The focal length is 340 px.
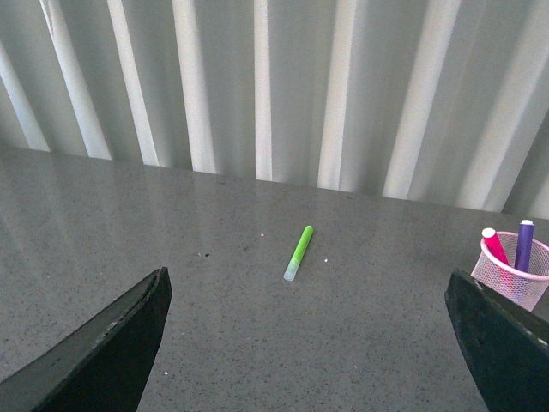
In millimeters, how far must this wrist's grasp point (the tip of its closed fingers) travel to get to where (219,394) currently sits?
312

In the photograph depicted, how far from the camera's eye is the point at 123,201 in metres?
0.681

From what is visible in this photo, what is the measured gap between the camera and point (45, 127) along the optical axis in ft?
2.842

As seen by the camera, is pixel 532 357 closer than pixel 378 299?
Yes

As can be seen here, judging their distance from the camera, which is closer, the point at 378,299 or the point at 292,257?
the point at 378,299

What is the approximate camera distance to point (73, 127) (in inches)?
33.30

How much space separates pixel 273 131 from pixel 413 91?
0.273 metres

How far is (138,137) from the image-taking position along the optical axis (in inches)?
31.54

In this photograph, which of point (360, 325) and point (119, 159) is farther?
point (119, 159)

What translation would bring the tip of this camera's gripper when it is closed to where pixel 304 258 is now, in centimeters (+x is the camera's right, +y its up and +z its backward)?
(4.0, -5.5, -44.6)

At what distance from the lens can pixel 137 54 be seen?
0.682 m

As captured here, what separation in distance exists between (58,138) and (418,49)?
0.868 m

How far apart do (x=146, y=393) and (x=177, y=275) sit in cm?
17.9

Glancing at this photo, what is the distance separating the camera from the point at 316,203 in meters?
0.700

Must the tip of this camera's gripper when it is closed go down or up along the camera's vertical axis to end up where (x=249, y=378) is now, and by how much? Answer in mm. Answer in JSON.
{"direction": "down", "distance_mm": 161}

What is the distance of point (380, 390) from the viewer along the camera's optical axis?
364mm

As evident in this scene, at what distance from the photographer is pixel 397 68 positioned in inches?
24.18

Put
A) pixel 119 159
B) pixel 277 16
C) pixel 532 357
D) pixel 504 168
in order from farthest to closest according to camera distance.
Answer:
pixel 119 159, pixel 504 168, pixel 277 16, pixel 532 357

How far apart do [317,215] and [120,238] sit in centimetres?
35.8

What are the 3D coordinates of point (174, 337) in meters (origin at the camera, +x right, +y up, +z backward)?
(-0.121, -0.153, -0.413)

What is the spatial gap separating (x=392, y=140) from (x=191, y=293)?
48.5 centimetres

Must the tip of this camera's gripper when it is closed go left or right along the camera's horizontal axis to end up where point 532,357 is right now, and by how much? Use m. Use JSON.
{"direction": "right", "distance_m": 0.045}

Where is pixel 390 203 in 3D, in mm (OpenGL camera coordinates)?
(242, 15, -712)

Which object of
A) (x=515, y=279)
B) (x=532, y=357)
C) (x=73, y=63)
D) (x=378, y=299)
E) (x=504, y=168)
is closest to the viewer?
(x=532, y=357)

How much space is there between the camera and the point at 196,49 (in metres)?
0.646

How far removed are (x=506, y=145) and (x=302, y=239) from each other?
410mm

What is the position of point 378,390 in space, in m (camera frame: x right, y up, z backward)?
(0.112, -0.192, -0.365)
